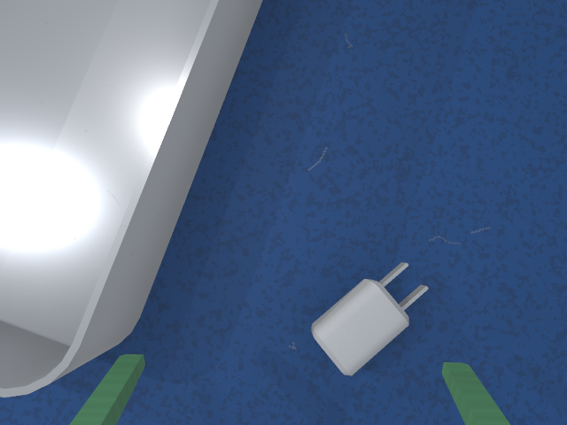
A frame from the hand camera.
1. How far should you strafe to line up with the tray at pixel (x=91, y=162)? In cm, please. Answer in JSON. Count right as positive.
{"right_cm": -9.4}
2. Specify the displacement of the fingertips to the spot at pixel (x=237, y=268), resolved along the gripper's left-right, up-down and forward-back axes. In cm, please. Answer in JSON. Positive means right and up and forward.
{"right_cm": -2.6, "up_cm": 0.3, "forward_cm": 5.6}
3. Estimate the distance from the fingertips to the plug. In cm, please. Answer in JSON.
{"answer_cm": 4.1}
4. fingertips to the tray, forward component along the gripper's pointing direction only? In cm, please. Answer in JSON.
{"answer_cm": 7.2}
5. Operator question: how far should I jog the arm left/right and up/down to center on the spot at pixel (x=565, y=250)? In cm, please. Answer in JSON. Count right and up as positive.
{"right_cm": 12.8, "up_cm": 1.0}
6. How close are the fingertips to the spot at pixel (x=563, y=88), distance-wise? In cm, please. Answer in JSON.
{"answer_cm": 18.5}
